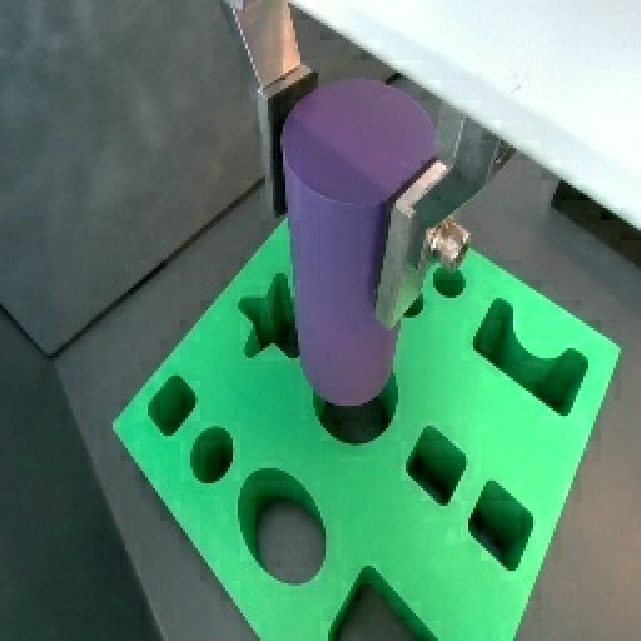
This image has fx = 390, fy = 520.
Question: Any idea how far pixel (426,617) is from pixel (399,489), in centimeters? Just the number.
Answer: 4.8

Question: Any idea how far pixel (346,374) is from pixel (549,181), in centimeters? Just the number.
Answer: 31.1

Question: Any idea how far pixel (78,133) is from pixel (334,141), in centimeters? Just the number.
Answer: 29.4

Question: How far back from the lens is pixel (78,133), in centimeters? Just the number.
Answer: 32.9

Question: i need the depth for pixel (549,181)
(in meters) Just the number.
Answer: 0.373

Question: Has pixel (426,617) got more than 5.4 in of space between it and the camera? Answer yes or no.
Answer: Yes

